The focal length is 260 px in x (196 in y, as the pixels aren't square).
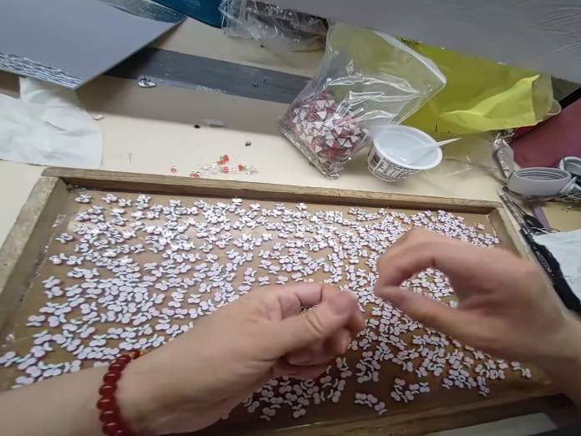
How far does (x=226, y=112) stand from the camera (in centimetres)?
35.1

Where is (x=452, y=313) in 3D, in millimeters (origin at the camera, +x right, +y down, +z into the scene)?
(84, 65, 122)

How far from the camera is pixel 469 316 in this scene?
120 millimetres

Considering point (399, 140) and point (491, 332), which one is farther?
point (399, 140)

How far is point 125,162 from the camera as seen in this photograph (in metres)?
0.29

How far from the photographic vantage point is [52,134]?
0.927ft

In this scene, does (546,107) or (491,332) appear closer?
(491,332)

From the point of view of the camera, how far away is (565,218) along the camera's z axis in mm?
332

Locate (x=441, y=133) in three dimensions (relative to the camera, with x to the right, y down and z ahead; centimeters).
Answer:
(21.7, -16.0, 36.5)

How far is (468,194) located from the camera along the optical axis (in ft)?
1.13

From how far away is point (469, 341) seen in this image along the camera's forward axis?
0.384 feet

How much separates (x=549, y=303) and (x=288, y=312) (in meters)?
0.13

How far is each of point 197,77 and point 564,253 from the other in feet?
1.77

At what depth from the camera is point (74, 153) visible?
0.907 ft

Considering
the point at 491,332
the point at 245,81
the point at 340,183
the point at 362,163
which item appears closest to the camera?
the point at 491,332

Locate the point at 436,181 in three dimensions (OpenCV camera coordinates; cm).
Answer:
(20.4, -6.7, 34.9)

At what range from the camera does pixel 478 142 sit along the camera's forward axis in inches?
15.84

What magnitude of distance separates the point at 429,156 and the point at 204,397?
355 mm

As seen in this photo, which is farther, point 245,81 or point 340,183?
point 245,81

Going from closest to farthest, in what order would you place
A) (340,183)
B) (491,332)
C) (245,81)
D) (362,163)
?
(491,332), (340,183), (362,163), (245,81)

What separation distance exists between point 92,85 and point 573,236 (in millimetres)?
615

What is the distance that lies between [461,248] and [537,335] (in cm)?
6.4

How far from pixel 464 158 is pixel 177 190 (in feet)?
1.29
